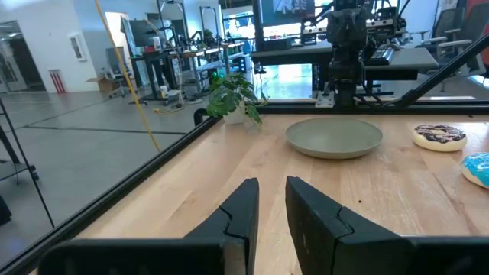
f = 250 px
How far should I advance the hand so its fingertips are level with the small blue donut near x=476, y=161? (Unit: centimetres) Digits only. 23.4
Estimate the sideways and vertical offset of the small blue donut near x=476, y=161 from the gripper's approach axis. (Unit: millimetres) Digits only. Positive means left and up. -329, -98
